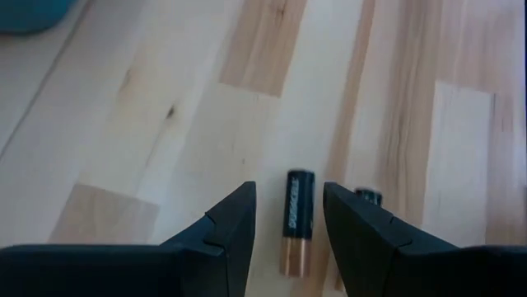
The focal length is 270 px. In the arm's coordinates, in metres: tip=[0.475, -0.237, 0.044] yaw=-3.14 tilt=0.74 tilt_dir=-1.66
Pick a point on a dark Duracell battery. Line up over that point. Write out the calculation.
Dark Duracell battery: at (297, 231)
Going straight down, the gripper lands at: (285, 205)
Offset right in the picture ≈ 0.006 m
Offset up in the picture ≈ -0.012 m
Picture right, in the arm's axes = (cos(yaw), sin(yaw)) = (cos(-3.14), sin(-3.14)) = (-1.000, -0.002)
Picture up, in the arm's axes = (-sin(yaw), cos(yaw)) = (0.002, -1.000)
Move = offset right × picture right + offset up × picture up = 0.006 × (-1.000, -0.002) + (-0.012) × (0.002, -1.000) = (-0.006, 0.012) m
Goal = tip + move = (0.475, -0.237) + (-0.006, 0.012) = (0.469, -0.225) m
Distance to move = √((-0.006)² + 0.012²) = 0.013 m
Lined up already (within 0.02 m)? 0.013 < 0.02, so yes
